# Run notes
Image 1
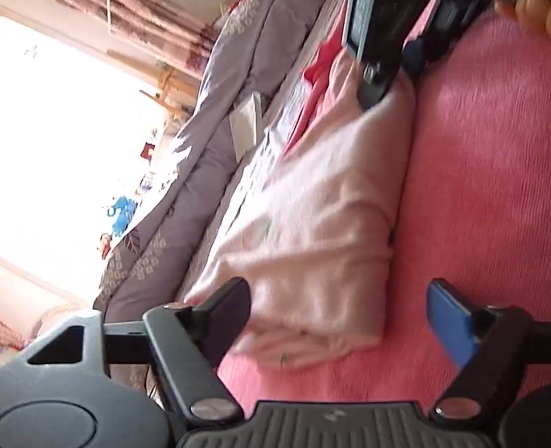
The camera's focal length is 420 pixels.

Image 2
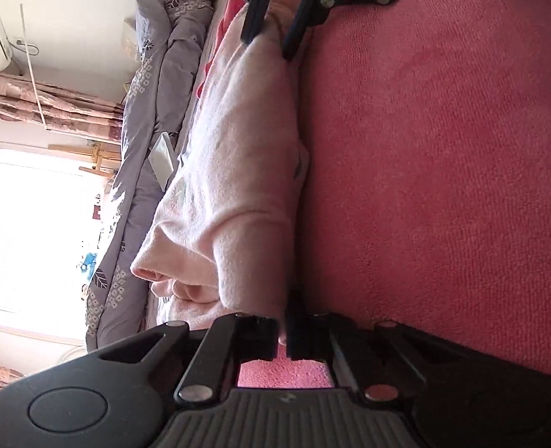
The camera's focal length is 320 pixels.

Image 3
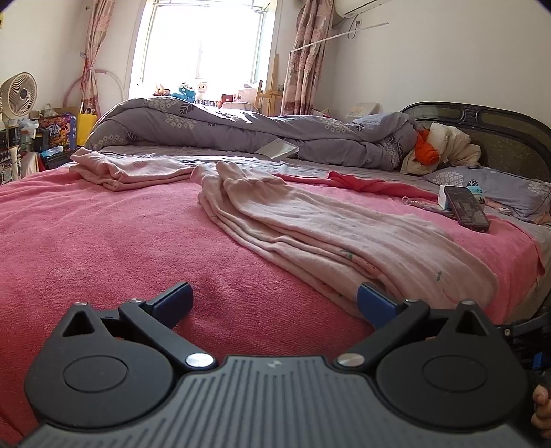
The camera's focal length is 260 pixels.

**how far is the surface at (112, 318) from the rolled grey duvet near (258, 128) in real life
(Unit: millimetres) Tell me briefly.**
Best guess: 1125 mm.

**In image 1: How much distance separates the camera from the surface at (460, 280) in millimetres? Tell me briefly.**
145 mm from the camera.

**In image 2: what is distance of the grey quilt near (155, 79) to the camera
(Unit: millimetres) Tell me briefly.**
951 mm, roughly.

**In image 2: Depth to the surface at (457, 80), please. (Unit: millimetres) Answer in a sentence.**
It's about 85 mm away.

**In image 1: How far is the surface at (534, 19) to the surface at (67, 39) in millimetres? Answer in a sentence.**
They're about 2835 mm apart.

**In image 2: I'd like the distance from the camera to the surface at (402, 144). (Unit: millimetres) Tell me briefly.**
Depth: 104 mm.

